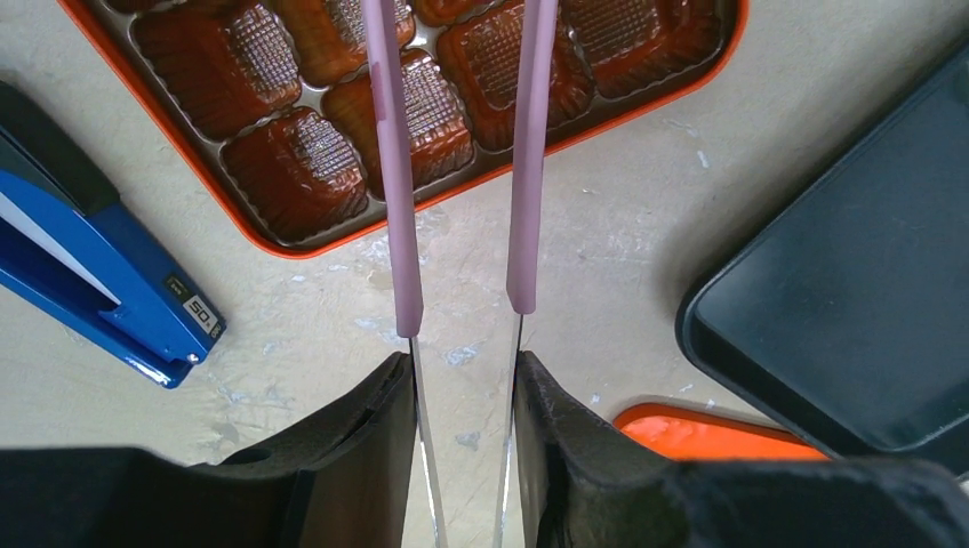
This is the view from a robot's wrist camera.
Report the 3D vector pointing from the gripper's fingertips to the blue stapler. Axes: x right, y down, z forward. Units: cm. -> -17.6, -3.2, 7.2
